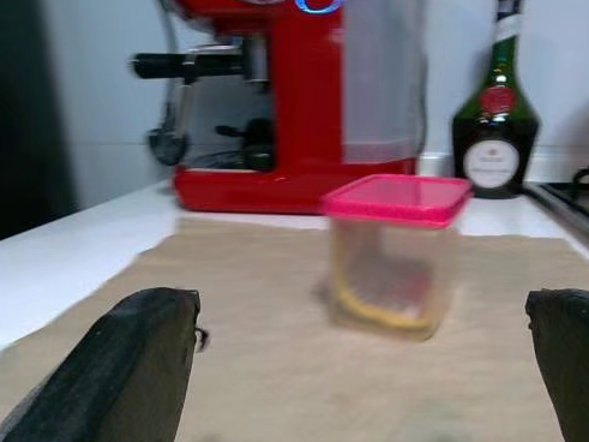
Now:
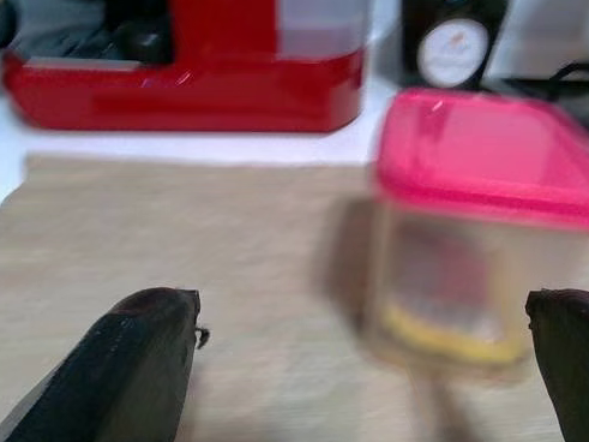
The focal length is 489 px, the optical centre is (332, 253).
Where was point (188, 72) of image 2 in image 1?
[283, 175]
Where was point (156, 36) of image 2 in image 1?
[266, 154]
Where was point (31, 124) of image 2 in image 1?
[187, 208]
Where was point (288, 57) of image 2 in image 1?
[350, 163]
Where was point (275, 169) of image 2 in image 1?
hidden
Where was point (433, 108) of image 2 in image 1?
[401, 179]
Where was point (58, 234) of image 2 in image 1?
[188, 255]
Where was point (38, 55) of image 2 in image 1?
[196, 167]
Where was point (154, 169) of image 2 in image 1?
[252, 230]
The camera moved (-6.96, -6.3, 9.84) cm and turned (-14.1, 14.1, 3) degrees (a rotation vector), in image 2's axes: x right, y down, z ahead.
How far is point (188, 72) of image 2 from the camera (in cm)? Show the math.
In image 1: (283, 175)
Lens distortion: small
With the camera's turn undone = (283, 175) rotated by (14.1, -14.1, -3) degrees = (138, 41)
Disparity in x = 138 − 188 = -50 px
Pixels from centre = 138 − 332 = -194 px
Depth = (focal length × move right − pixels from centre × move ahead) / disparity = (489 × (-6.96) − (-194) × 9.84) / (-50) = (-3403.44 − (-1908.96)) / (-50) = -1494.48 / (-50) = 29.9 cm
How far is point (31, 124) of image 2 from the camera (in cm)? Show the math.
In image 1: (187, 208)
Lens distortion: small
With the camera's turn undone = (187, 208) rotated by (14.1, -14.1, -3) degrees = (22, 80)
Disparity in y = 80 − 124 = -44 px
Pixels from centre = 80 − 253 = -173 px
Depth = (focal length × move down − pixels from centre × move ahead) / disparity = (489 × (-6.3) − (-173) × 9.84) / (-44) = (-3080.7 − (-1702.32)) / (-44) = -1378.38 / (-44) = 31.3 cm
